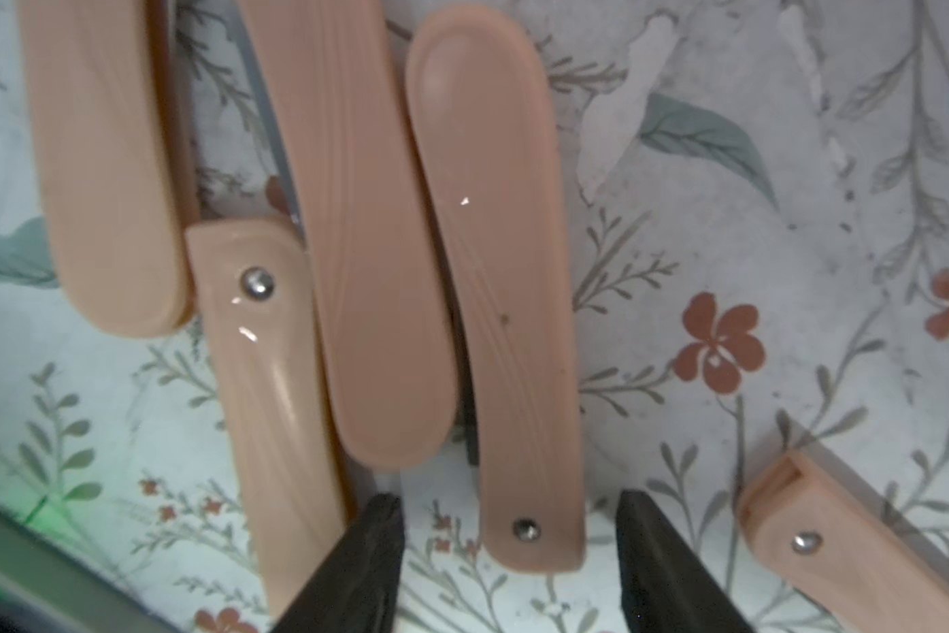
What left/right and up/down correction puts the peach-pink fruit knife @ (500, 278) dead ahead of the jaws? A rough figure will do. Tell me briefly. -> That's 0 cm left and 5 cm up.
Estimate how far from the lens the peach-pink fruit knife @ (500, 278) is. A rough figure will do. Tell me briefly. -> Roughly 8 cm.
